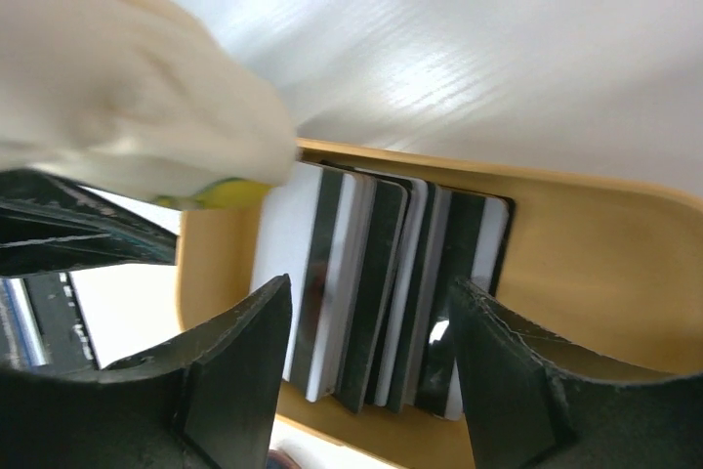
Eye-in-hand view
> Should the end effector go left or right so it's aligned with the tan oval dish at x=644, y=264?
Right.
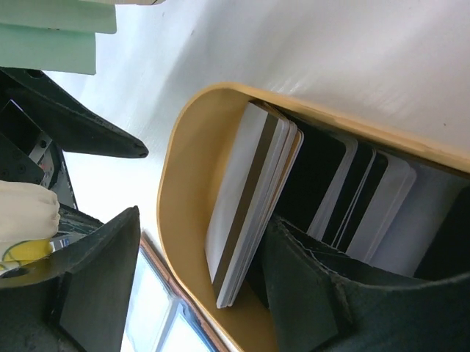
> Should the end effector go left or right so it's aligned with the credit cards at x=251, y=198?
Right.
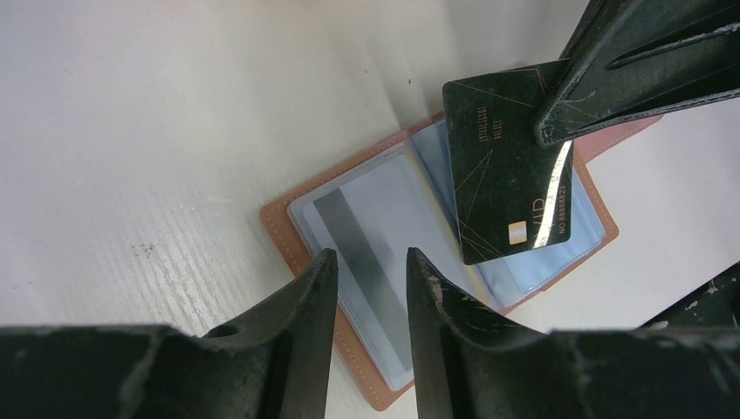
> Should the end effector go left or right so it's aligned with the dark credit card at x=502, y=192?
Right.
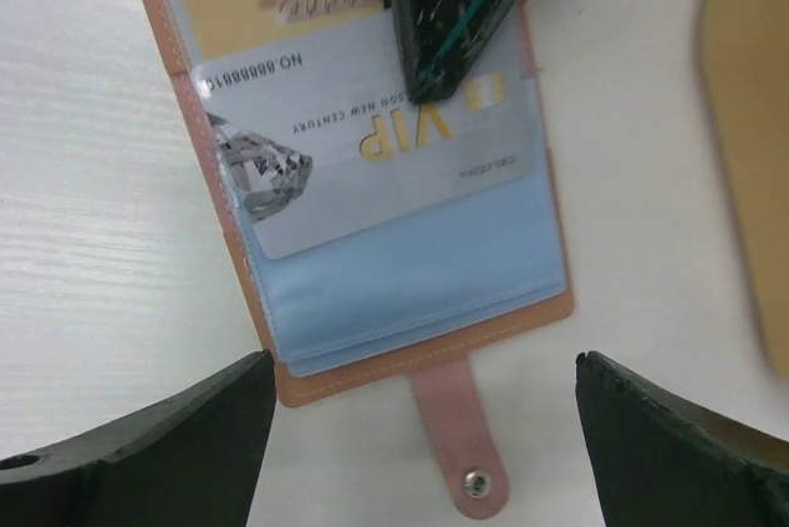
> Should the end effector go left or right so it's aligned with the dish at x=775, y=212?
Right.
